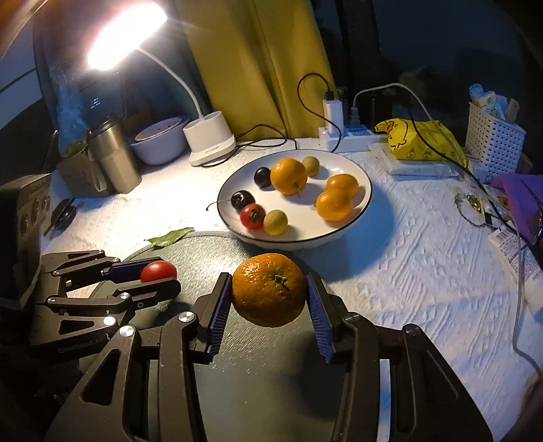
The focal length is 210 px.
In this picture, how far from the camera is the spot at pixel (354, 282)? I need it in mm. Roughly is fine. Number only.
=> 163
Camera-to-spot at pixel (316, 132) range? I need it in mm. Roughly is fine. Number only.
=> 384
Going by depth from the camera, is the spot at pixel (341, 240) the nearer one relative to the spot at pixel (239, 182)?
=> yes
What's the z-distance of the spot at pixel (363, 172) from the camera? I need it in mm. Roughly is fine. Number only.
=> 225
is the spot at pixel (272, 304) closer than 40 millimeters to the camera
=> no
